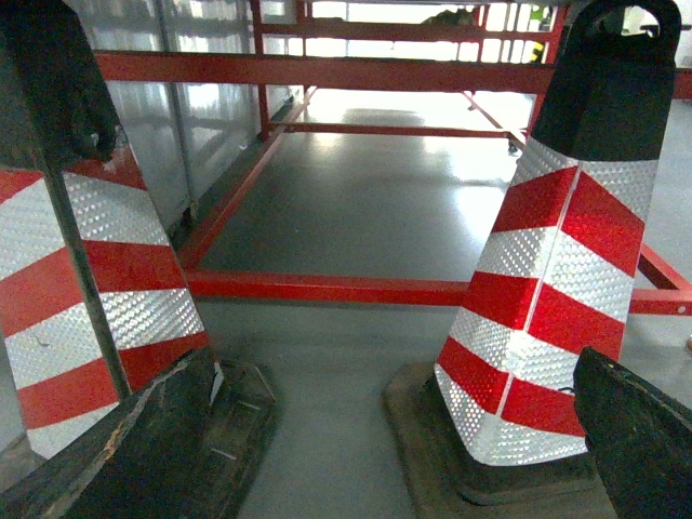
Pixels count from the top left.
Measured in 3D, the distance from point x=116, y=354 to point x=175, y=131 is 863 millimetres.
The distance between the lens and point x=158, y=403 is 79 millimetres.
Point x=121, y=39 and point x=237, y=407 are 824 millimetres apart.
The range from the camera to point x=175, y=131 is 1170 millimetres.
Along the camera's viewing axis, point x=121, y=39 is 946 millimetres out.
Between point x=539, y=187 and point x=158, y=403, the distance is 487 millimetres.
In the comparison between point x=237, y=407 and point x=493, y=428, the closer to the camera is point x=493, y=428.
